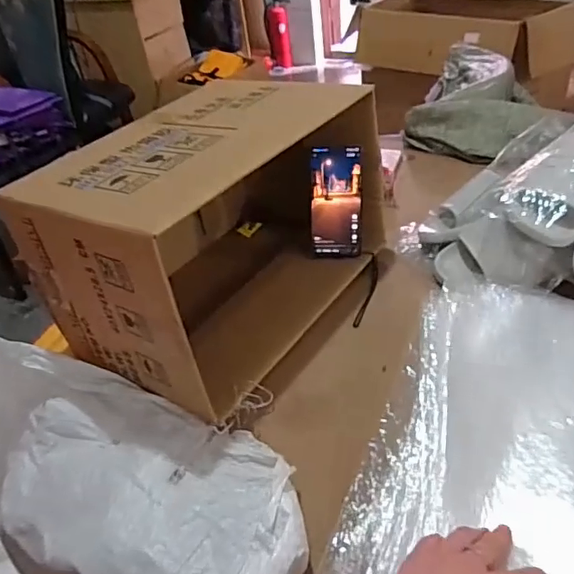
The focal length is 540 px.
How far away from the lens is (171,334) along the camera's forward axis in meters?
0.53

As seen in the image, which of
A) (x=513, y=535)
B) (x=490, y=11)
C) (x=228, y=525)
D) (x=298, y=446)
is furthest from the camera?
(x=490, y=11)

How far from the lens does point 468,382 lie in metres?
0.56

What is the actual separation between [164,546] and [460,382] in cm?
33.3

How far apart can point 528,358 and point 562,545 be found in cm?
20.3

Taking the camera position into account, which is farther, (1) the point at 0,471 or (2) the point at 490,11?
(2) the point at 490,11

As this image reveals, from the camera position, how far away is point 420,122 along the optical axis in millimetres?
1106

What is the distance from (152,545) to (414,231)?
580 millimetres

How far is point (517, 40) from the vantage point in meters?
2.05

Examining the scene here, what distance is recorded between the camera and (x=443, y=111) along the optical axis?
108.0 centimetres

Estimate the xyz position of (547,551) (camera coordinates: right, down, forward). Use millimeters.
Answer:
(219, 222, 442)

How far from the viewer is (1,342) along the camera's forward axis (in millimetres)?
651

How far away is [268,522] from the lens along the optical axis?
1.512ft

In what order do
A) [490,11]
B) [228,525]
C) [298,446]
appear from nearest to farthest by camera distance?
[228,525] → [298,446] → [490,11]

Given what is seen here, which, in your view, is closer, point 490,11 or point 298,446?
point 298,446

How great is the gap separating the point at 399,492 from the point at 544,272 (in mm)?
362

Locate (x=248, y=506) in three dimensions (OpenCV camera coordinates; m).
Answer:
(-0.036, 0.211, 0.517)

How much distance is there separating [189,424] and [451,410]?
286mm

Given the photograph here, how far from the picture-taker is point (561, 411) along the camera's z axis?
54.6cm

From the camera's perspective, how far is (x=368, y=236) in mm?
791

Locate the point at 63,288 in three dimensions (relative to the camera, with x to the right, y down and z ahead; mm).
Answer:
(-264, 1, 644)

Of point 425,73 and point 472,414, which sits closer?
point 472,414

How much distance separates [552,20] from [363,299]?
1924 millimetres
